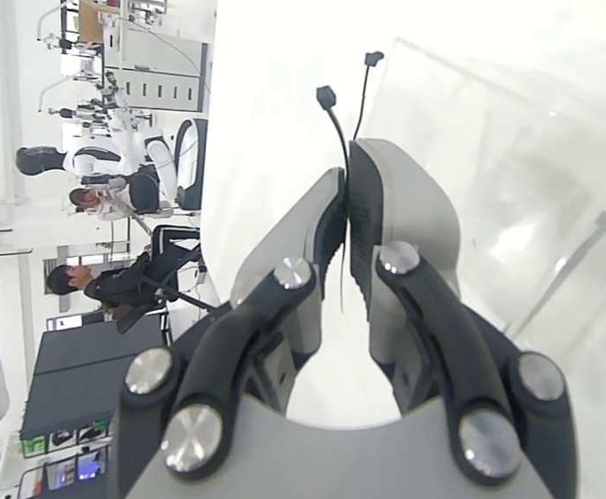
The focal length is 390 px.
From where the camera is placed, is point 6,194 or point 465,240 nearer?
point 465,240

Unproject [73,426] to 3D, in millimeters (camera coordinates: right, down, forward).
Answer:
(-2206, 1628, 4601)

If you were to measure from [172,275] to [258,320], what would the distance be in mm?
3305

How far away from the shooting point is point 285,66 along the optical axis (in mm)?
315

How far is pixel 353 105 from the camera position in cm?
22.8

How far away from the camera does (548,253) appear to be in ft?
0.42

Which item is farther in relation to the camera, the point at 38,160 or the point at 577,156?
the point at 38,160

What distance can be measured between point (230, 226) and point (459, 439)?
45.8 centimetres

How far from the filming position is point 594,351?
0.400ft

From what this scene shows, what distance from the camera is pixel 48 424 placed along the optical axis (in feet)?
14.98

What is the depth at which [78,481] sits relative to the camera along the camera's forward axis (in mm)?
4361

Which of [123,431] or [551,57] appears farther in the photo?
[551,57]

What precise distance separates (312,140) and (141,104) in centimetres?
305.7

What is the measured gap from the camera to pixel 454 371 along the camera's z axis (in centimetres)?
7.0

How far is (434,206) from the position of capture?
0.10 m

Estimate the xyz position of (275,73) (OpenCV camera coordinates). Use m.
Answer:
(-0.024, -0.163, 0.335)

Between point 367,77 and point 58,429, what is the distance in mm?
5238

